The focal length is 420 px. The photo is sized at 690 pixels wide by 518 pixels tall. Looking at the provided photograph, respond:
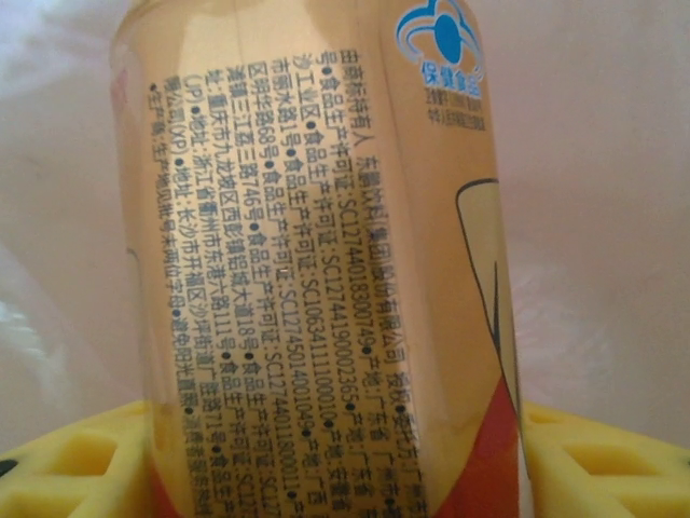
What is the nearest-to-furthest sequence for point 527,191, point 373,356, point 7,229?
point 373,356, point 527,191, point 7,229

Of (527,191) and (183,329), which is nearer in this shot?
(183,329)

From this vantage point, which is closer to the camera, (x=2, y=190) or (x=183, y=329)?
(x=183, y=329)

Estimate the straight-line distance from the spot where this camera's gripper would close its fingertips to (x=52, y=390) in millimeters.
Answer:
399

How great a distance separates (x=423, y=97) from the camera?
61 millimetres

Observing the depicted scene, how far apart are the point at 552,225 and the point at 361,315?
0.21m

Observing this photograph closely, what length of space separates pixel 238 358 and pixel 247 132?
0.03m

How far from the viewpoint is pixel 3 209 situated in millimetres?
429

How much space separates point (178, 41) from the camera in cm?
6.2

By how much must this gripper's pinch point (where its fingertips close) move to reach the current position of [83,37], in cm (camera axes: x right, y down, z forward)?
(-18.3, -18.5, 19.3)

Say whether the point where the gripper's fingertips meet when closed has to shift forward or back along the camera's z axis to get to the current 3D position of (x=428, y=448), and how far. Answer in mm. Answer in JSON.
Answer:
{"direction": "back", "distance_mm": 36}

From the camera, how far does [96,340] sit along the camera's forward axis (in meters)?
0.38

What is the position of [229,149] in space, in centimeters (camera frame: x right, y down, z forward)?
(-1.8, -1.5, 6.1)

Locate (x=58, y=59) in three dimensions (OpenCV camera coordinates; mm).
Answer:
(-210, -141, 302)

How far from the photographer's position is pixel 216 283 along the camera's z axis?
0.06 metres

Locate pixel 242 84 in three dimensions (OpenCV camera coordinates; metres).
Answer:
(-0.016, -0.025, 0.061)

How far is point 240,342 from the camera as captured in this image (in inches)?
2.37

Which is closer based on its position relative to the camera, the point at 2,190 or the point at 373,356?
the point at 373,356

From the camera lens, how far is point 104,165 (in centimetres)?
40.0

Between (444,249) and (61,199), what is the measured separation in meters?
0.46

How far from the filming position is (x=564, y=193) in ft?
0.74

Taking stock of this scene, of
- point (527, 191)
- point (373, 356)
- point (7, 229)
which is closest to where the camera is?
point (373, 356)

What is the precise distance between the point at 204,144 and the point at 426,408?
4.9cm

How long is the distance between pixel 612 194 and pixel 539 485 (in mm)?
195

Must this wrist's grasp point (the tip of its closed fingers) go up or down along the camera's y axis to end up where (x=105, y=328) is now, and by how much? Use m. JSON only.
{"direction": "down", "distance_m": 0.031}

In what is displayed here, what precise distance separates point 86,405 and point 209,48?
1.320 feet

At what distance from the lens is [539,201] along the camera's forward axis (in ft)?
0.76
